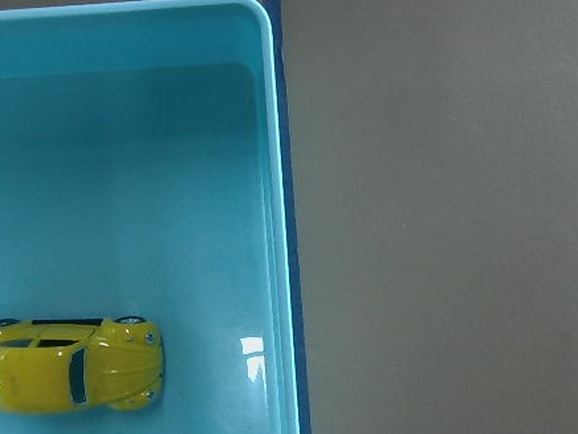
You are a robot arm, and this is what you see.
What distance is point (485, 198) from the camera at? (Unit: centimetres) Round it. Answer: 36
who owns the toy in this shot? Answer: Can't tell from the photo, nothing in it shows who the owner is.
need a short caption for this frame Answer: A yellow toy car lies in a blue plastic bin on a grey surface.
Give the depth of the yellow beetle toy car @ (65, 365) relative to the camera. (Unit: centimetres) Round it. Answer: 32
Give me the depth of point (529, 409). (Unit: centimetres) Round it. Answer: 37
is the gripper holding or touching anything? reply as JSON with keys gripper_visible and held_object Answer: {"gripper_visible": false, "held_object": null}
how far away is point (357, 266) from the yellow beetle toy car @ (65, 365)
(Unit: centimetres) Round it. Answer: 17
